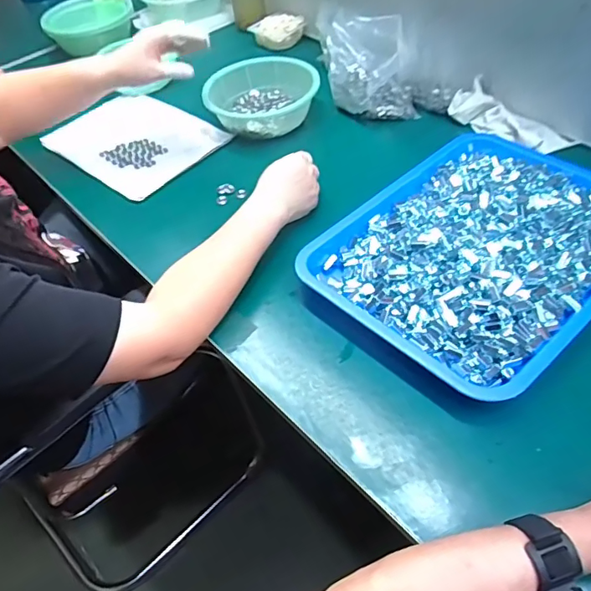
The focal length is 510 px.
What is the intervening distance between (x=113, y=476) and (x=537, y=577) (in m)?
0.982

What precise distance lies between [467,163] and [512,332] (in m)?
0.292

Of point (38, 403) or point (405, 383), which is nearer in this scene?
point (405, 383)

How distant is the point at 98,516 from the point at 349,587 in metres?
0.963

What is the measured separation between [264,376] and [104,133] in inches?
23.53

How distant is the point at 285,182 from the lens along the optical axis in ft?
2.209

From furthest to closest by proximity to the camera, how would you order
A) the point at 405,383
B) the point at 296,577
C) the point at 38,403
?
1. the point at 296,577
2. the point at 38,403
3. the point at 405,383

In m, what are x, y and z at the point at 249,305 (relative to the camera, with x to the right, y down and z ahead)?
(-0.058, 0.014, 0.626)

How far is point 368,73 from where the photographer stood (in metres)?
0.811

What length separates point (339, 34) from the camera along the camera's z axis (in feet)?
2.771

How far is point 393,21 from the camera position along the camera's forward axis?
32.87 inches

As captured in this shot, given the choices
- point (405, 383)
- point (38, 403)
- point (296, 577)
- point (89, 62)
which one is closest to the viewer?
point (405, 383)

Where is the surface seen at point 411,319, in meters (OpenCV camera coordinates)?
(0.125, 0.028, 0.550)

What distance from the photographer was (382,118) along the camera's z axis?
2.863 ft

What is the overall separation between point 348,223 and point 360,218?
0.68 inches

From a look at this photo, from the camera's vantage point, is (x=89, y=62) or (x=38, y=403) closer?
(x=38, y=403)

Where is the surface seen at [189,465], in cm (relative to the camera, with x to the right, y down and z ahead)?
(-25.1, 40.2, 115.3)

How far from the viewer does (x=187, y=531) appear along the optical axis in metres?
1.140

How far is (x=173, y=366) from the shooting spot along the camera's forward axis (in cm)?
55.9

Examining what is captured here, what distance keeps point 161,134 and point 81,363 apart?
511mm

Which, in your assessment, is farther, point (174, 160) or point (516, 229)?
point (174, 160)

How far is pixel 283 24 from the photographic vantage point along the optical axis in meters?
1.049

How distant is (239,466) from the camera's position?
117.8 cm
